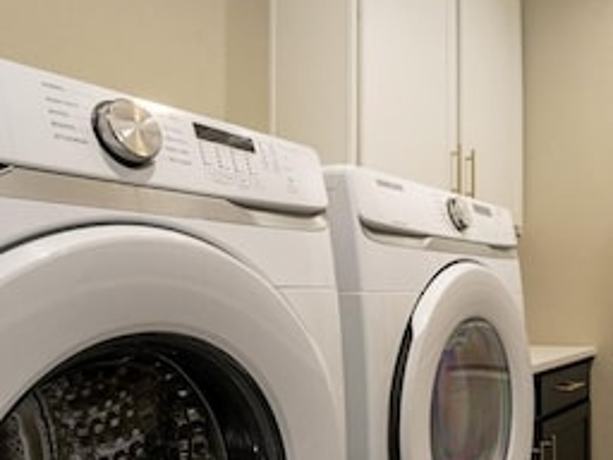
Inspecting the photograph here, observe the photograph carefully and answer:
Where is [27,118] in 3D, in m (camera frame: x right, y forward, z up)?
(-0.22, 0.62, 0.09)

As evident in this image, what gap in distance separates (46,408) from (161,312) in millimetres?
191

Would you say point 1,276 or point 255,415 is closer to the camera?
point 1,276

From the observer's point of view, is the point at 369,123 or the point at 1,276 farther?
the point at 369,123

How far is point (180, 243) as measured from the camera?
25.5 inches

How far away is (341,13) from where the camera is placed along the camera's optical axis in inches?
72.6

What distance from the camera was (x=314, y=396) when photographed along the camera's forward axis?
754 mm

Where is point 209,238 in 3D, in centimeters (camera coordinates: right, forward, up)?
(-9, 72, -1)

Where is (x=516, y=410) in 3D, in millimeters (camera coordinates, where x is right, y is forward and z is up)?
(417, 1255, -360)

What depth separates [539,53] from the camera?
260 centimetres

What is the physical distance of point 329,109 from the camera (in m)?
1.86

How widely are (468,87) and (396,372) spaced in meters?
1.53

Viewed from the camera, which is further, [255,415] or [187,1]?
[187,1]

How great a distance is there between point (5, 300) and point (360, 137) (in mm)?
1353

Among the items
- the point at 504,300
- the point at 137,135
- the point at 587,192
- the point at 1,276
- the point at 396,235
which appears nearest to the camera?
the point at 1,276

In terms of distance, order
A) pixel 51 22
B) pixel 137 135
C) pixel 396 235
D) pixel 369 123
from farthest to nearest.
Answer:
pixel 369 123 → pixel 51 22 → pixel 396 235 → pixel 137 135

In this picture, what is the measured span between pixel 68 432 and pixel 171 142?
310mm

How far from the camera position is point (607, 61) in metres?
2.42

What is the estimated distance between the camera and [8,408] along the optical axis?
1.78ft

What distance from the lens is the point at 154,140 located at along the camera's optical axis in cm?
70

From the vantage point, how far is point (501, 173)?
7.98ft

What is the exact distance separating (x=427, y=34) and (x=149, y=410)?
163cm

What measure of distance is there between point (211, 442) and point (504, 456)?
27.2 inches
